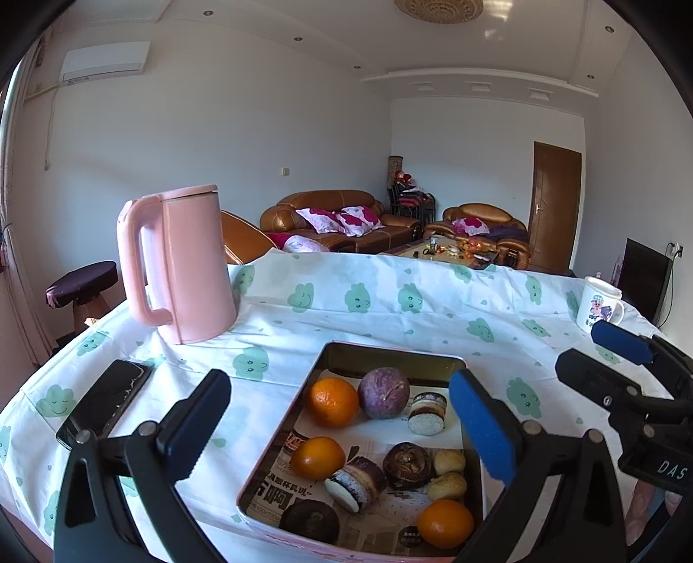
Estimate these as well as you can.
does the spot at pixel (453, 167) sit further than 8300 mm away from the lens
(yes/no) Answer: no
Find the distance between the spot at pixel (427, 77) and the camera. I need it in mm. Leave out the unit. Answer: 2785
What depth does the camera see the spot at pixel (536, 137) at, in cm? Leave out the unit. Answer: 276.6
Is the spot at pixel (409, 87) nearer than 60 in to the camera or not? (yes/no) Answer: no
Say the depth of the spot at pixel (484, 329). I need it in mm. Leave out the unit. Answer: 383
